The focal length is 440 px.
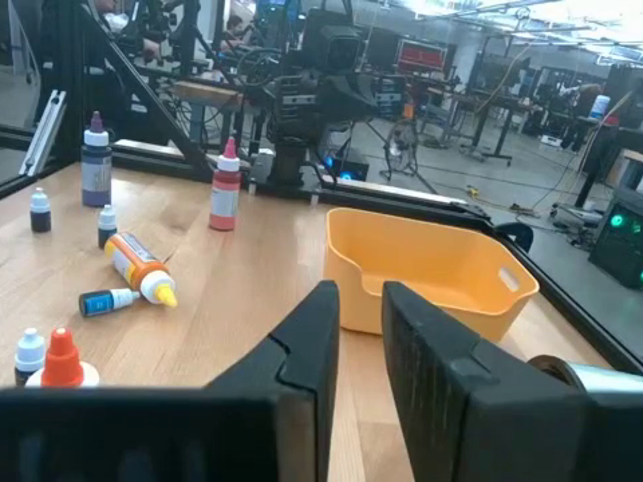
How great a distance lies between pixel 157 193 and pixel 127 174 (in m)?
0.091

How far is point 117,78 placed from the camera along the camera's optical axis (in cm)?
73.1

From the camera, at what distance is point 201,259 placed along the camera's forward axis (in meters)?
0.478

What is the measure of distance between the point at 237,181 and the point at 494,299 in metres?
0.337

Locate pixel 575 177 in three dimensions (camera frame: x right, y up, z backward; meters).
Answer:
(2.245, 0.563, -3.833)

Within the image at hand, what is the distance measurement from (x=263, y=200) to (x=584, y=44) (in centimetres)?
419.0

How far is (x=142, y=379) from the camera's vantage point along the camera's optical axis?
0.983ft

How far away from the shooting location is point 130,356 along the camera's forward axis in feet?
1.044

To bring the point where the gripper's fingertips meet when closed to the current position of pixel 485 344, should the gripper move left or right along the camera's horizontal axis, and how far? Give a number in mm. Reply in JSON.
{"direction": "right", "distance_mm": 18}

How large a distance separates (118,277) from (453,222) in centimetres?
56.8

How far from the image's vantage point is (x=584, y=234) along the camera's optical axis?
12.589 ft

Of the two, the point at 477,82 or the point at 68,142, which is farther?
the point at 477,82

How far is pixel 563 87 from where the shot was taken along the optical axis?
3853 millimetres

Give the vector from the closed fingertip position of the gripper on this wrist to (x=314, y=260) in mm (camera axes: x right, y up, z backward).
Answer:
(-19, -5, -420)

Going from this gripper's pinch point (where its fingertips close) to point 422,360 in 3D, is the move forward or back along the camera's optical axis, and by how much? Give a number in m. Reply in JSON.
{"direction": "back", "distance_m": 0.029}

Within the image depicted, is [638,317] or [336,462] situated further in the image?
[638,317]

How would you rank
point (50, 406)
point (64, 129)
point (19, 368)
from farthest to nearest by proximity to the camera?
point (64, 129)
point (19, 368)
point (50, 406)

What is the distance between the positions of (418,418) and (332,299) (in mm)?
30

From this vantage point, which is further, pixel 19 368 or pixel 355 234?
pixel 355 234

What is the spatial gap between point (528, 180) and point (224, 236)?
409.7 centimetres

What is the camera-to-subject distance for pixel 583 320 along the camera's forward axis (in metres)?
0.490

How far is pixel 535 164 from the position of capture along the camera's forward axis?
4.020 metres

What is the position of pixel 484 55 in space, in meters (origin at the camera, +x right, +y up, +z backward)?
(1.435, 1.637, -3.822)

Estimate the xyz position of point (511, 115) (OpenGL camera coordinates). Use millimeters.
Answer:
(1736, 1148, -3975)

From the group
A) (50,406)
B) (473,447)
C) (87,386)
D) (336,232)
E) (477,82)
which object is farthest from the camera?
(477,82)

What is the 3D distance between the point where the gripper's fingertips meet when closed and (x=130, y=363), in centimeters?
26.1

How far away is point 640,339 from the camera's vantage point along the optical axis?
254.9 cm
